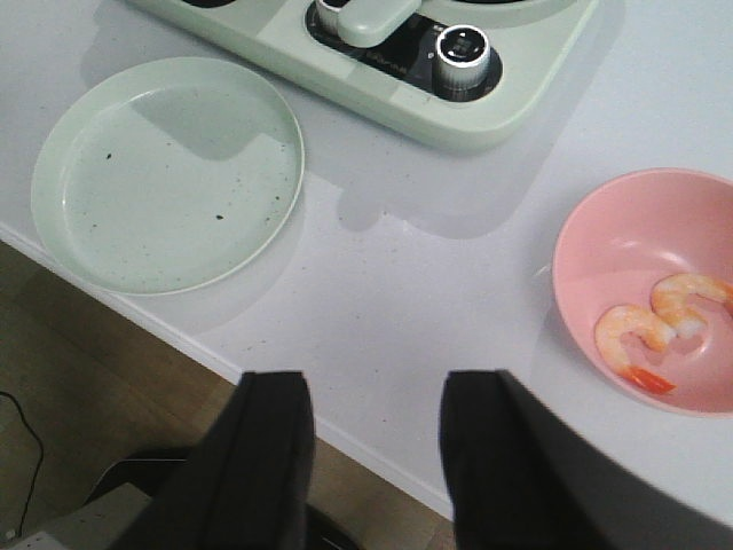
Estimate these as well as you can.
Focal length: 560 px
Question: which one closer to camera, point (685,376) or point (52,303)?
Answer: Point (685,376)

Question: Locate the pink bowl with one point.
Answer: (607,236)

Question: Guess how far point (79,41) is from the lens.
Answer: About 46.5 cm

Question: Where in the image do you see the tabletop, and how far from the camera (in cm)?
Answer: (389,287), 36.6 cm

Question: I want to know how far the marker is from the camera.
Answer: Not in frame

